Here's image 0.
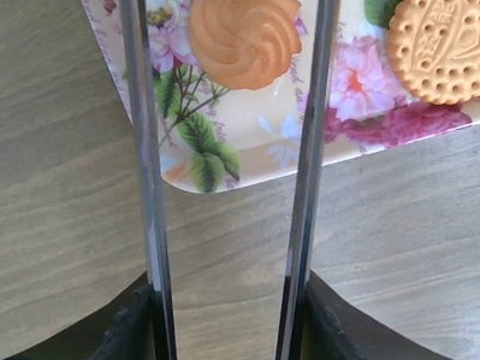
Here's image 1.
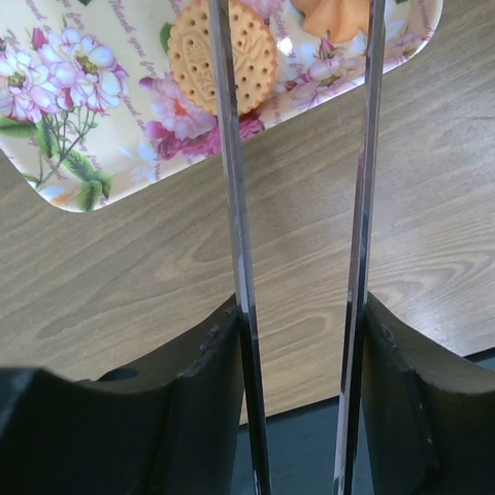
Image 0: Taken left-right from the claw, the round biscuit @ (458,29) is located 0.08m to the right.
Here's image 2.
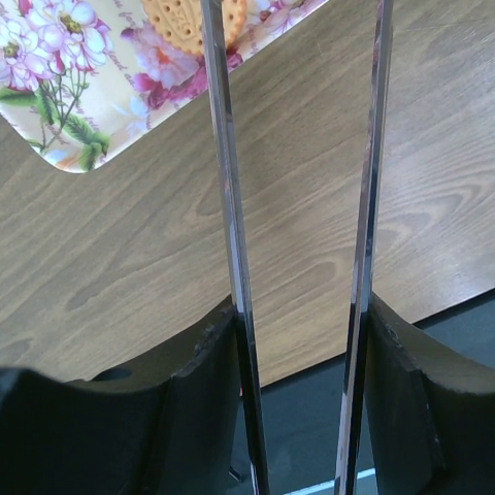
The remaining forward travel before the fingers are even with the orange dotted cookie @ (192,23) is 0.11m.
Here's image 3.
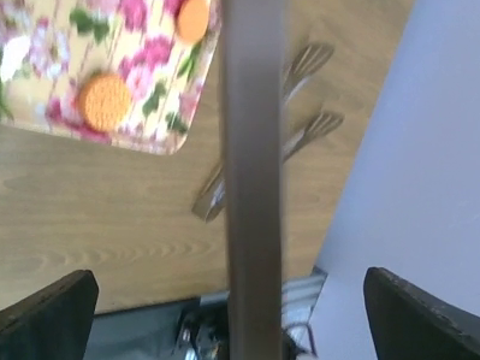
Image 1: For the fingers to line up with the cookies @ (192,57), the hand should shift 0.05m to the left.
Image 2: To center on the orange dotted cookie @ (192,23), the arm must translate left.
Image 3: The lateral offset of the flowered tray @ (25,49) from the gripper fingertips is 0.15m to the left.
